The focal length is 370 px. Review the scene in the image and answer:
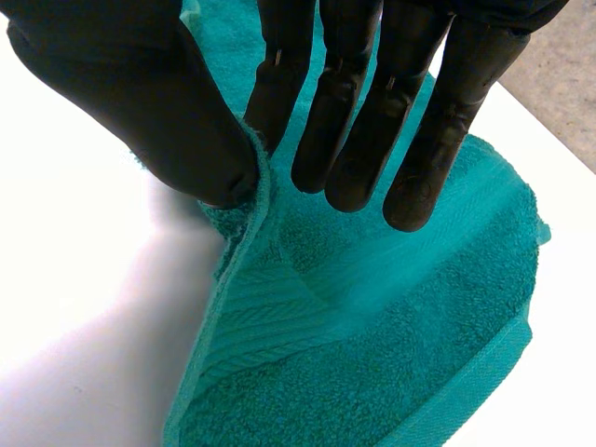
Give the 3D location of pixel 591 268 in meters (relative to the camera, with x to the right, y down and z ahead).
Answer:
(0.291, 0.047, 0.356)

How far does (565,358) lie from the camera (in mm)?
253

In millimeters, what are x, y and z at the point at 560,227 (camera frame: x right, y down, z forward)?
(277, 8, 379)

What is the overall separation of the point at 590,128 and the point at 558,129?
0.042 meters

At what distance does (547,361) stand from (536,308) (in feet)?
0.141

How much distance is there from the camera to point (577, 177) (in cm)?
51.9

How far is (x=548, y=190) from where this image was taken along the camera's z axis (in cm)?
42.9

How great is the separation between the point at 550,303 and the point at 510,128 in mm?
308

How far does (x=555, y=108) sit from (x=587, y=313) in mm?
426

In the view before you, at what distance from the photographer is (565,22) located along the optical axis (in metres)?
0.555

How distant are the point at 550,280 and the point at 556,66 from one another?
44.5 cm

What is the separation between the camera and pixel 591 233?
41.0 centimetres

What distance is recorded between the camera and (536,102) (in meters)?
0.605

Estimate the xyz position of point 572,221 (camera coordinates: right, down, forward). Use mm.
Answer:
(311, 1, 407)

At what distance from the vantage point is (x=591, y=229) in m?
0.418

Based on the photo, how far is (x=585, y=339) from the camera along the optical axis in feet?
0.913

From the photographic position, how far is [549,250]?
0.338 m
